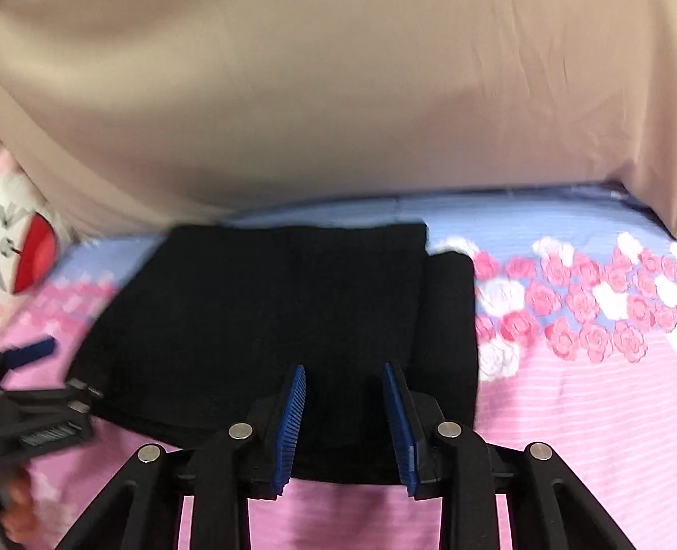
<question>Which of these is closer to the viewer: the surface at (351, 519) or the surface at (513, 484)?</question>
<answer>The surface at (513, 484)</answer>
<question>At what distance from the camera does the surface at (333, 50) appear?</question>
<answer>15.4 cm</answer>
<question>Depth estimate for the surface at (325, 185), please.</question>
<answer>27.6 cm</answer>
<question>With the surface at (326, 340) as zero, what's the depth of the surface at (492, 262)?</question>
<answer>6.7 cm</answer>
